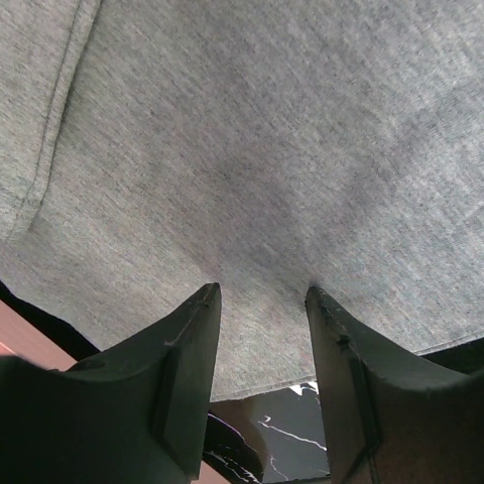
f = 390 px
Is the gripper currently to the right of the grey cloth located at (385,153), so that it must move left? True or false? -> False
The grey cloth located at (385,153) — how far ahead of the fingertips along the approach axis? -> The remaining forward travel before the fingers are even with the grey cloth located at (385,153) is 9 mm.
